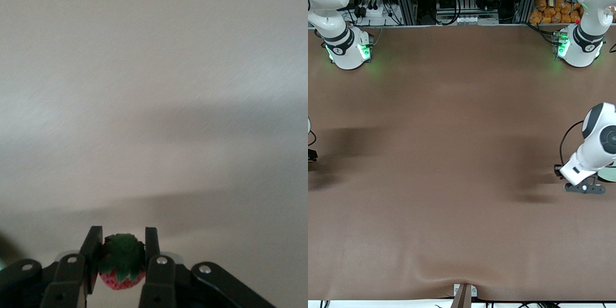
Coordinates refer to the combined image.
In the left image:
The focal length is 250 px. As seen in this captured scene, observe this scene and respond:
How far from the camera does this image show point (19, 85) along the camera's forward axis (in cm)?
20.2

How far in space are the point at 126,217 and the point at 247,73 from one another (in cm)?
16.2

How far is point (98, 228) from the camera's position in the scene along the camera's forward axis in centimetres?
15.5

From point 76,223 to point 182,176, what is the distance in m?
0.106

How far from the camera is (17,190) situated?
0.705 ft

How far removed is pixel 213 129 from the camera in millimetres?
216

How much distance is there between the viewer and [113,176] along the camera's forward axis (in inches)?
8.55

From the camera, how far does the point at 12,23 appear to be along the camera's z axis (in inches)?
7.67

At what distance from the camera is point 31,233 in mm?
221

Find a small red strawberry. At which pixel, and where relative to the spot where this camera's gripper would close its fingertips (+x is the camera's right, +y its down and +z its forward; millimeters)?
[121, 262], offset (2, -3, -25)

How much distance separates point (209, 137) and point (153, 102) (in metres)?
0.057

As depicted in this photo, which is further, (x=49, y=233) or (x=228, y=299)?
(x=49, y=233)

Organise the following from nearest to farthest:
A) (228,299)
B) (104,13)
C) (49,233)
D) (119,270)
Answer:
(228,299) < (119,270) < (104,13) < (49,233)

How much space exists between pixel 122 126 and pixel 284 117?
138 millimetres

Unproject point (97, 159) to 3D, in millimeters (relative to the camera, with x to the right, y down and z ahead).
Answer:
(-50, 4, 214)

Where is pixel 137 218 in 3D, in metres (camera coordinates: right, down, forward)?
(-0.016, 0.058, 0.224)

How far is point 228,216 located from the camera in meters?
0.228

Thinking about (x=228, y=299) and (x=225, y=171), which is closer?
(x=228, y=299)
